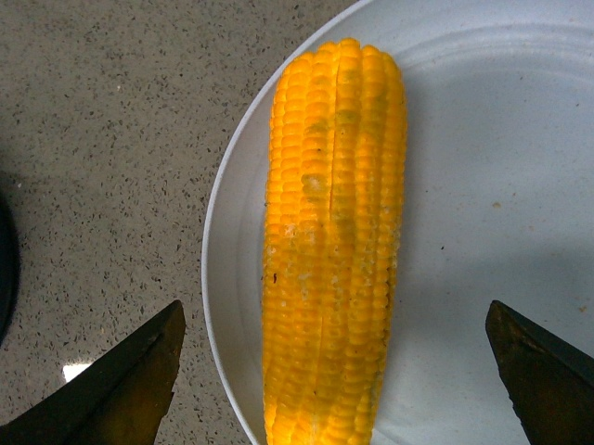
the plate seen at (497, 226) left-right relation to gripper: Right.
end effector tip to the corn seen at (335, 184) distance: 1.6 inches.
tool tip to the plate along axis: 1.8 inches.
